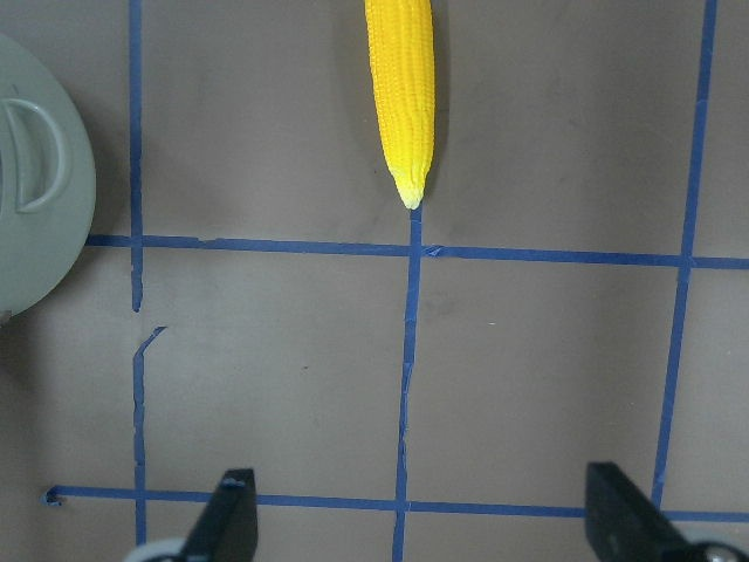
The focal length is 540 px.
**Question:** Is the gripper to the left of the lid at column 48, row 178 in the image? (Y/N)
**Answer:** N

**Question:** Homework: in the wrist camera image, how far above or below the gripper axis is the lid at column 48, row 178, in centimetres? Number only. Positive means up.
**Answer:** 10.6

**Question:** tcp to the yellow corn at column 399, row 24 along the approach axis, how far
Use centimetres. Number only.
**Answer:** 27.1

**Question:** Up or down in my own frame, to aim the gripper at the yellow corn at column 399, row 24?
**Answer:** up

